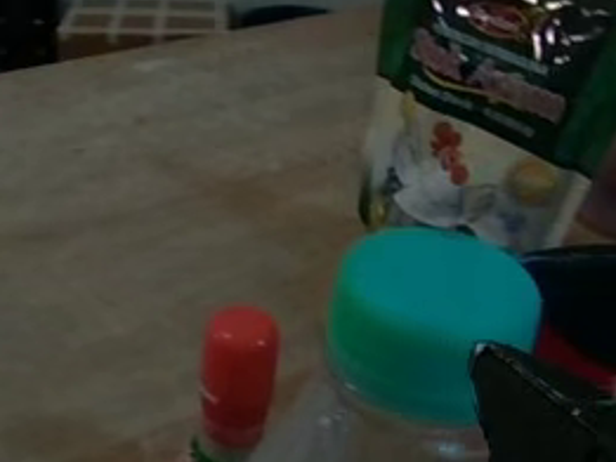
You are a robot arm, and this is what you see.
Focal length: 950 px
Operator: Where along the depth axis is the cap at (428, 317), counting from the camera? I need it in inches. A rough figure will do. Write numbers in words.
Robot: Six inches
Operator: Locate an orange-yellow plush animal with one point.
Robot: No orange-yellow plush animal in this image
